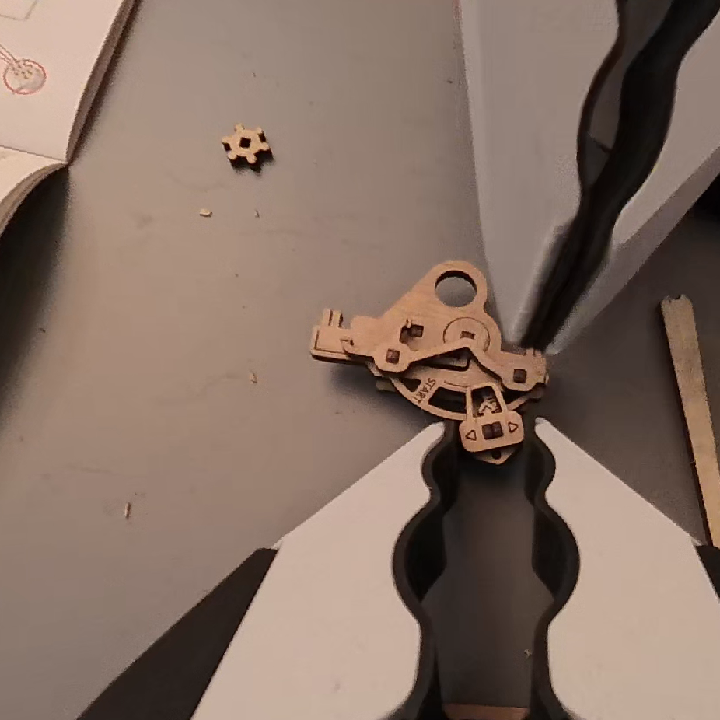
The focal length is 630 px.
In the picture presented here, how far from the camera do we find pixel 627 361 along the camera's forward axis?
15.7 cm

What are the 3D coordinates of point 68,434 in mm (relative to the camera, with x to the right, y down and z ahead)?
(-65, 20, 164)

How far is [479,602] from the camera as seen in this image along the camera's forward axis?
137mm

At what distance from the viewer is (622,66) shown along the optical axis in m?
0.14

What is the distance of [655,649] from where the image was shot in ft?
0.22

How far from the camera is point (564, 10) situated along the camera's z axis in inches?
3.91

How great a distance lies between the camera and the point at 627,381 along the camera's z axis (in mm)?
155

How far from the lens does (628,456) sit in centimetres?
14.7

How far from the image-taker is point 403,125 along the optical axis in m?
0.19

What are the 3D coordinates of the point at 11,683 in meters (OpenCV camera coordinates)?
(-0.072, 0.071, 0.143)

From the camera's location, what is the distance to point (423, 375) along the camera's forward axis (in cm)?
14.8
